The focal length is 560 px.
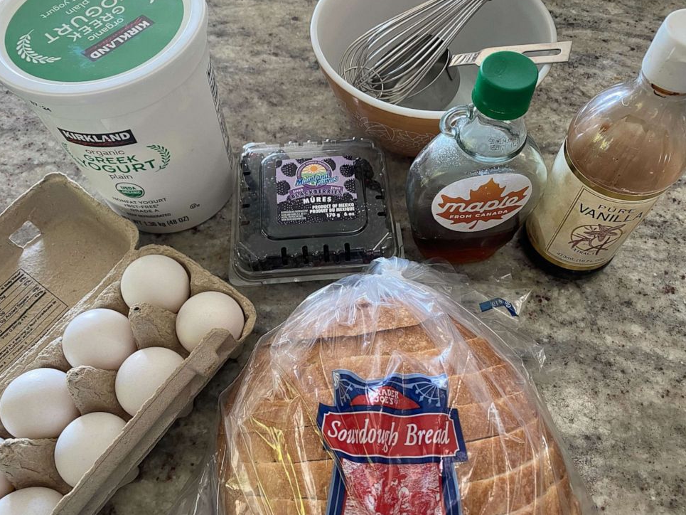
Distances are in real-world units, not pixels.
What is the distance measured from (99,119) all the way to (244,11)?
0.47 m

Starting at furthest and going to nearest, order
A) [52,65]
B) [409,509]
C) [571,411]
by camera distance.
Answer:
[571,411], [52,65], [409,509]

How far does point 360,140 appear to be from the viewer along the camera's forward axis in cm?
70

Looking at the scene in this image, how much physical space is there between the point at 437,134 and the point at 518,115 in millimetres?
166

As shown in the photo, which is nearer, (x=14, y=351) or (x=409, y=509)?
(x=409, y=509)

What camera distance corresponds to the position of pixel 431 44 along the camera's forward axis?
711 mm

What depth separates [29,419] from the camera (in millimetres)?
486

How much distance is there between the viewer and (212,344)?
1.64 ft

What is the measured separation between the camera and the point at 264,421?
1.55ft

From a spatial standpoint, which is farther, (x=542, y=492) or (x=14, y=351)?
(x=14, y=351)

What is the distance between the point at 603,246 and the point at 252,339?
38 centimetres

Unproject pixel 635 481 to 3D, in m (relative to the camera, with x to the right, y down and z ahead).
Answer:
(0.28, 0.22, 0.55)

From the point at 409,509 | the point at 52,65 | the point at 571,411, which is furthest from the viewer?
the point at 571,411

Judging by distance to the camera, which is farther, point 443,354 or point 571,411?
point 571,411

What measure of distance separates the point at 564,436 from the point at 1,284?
2.10 feet

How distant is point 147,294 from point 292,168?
0.22 metres

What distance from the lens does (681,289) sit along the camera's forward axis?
652 millimetres

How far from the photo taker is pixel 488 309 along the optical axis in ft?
1.94

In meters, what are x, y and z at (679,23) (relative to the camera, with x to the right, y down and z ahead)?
(0.24, -0.17, 0.40)

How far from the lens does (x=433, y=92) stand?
741 millimetres

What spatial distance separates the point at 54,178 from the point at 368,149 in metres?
0.36

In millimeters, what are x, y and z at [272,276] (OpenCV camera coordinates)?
(-80, 21, 643)

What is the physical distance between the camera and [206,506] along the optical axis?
0.51 m
